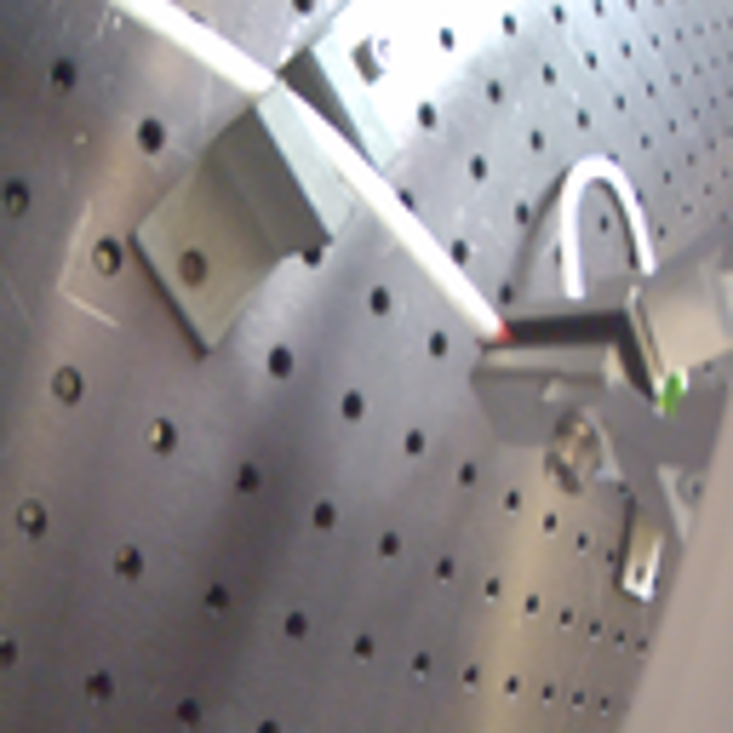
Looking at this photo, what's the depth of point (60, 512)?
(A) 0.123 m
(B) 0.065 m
A
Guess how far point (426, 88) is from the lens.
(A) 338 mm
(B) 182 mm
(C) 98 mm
B
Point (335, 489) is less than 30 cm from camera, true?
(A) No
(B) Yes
B
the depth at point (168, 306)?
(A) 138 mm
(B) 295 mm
A
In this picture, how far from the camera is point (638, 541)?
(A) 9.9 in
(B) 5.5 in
A
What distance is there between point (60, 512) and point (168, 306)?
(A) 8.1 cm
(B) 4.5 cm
B
